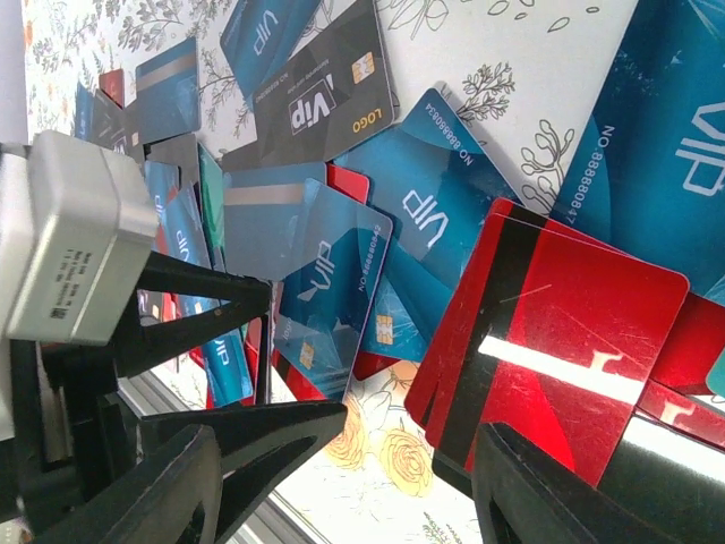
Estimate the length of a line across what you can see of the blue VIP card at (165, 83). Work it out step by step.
True size ≈ 5.5 cm
Edge pixels: (164, 51), (169, 137)
Apparent size = √((169 - 164)² + (137 - 51)²) = 86 px
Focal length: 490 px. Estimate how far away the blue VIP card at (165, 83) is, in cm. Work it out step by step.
Depth = focal length × true size / apparent size = 490 × 5.5 / 86 = 31.3 cm
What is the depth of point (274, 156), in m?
0.231
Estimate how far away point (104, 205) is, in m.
0.109
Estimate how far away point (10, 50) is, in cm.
60.6
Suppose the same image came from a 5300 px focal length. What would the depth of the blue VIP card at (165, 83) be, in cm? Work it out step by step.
Depth = focal length × true size / apparent size = 5300 × 5.5 / 86 = 339.0 cm
